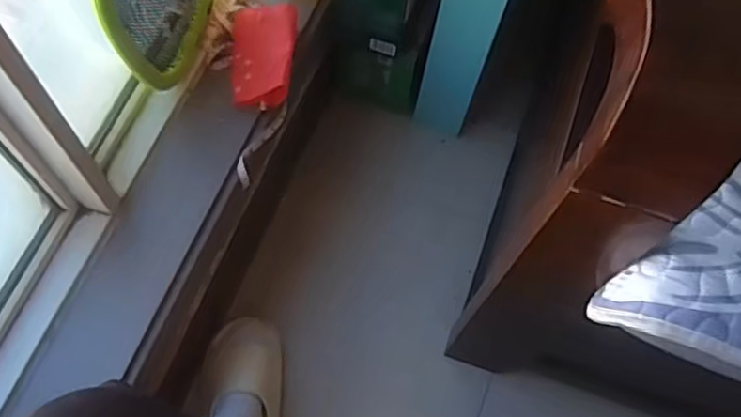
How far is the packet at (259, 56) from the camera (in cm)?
78.8
